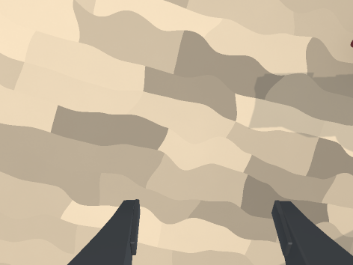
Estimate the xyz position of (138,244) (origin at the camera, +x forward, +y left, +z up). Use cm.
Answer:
(21.7, 2.4, -7.0)

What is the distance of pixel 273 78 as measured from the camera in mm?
208

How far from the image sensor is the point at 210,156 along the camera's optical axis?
0.212m

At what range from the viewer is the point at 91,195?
8.14 inches

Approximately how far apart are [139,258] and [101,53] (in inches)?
5.00

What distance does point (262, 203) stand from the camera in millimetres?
223

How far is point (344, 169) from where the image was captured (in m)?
0.227

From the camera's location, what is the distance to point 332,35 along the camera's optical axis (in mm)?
208

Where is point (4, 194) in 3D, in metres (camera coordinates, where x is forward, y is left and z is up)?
(0.200, 0.099, -0.036)

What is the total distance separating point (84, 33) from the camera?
0.189 metres

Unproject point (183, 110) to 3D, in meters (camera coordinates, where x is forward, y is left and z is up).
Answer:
(0.205, -0.004, 0.013)

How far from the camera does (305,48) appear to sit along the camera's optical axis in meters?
0.207

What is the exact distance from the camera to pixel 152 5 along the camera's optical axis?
19.1 cm

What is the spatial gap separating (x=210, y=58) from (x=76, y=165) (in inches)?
3.90
